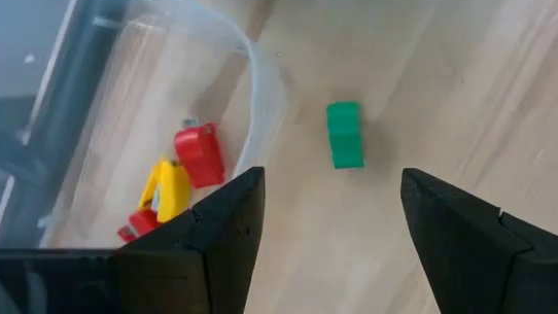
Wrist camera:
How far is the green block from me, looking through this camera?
It's roughly 18.3 centimetres from the lens.
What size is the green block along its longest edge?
I'd say 3.7 centimetres.
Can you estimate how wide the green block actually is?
My estimate is 1.7 centimetres.
